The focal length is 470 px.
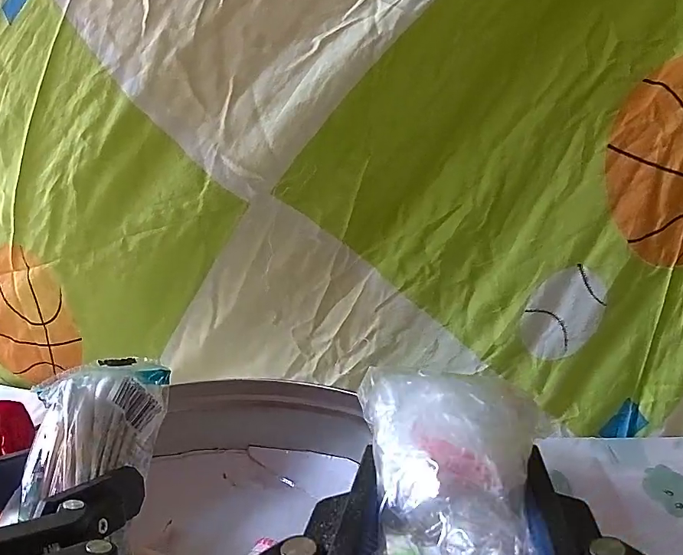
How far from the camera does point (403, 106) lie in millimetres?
289

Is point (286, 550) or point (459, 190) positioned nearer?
point (286, 550)

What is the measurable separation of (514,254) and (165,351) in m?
0.285

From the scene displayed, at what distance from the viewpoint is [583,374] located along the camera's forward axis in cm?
30.7

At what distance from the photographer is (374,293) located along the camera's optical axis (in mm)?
334

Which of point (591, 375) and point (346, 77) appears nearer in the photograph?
point (346, 77)

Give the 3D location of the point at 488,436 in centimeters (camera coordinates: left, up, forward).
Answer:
(-3.3, -3.6, 9.9)

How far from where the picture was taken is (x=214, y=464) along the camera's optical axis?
29.0 centimetres

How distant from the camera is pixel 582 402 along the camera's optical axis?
31.2 centimetres

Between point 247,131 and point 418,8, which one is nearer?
point 418,8

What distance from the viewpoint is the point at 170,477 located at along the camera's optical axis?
0.275 metres

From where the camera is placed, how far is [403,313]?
333mm

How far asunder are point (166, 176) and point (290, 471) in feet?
0.708

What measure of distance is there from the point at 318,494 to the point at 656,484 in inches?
8.91

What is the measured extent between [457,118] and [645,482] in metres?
0.278

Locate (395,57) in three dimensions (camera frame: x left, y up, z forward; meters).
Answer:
(-0.027, 0.139, 0.274)

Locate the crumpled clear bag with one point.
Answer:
(459, 485)

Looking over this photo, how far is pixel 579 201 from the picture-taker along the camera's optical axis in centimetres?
28.6
